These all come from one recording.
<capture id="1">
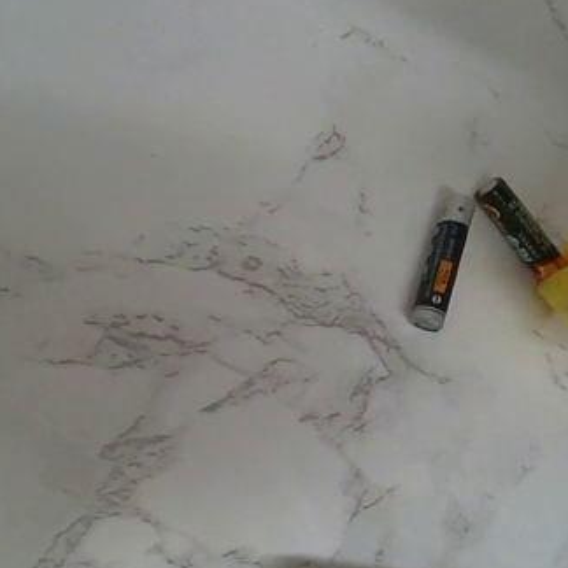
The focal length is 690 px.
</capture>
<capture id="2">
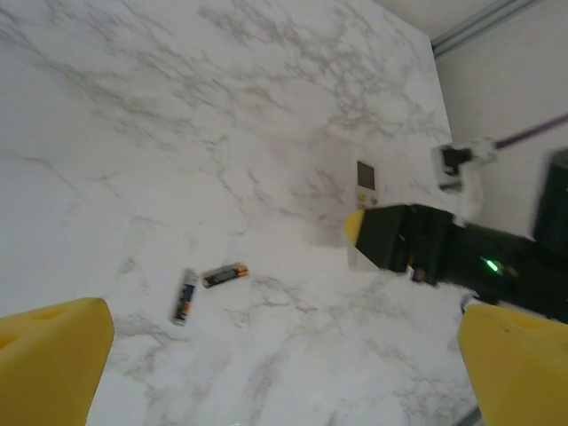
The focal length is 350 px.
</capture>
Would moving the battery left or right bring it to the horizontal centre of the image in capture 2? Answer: Right
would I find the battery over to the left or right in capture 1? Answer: Right
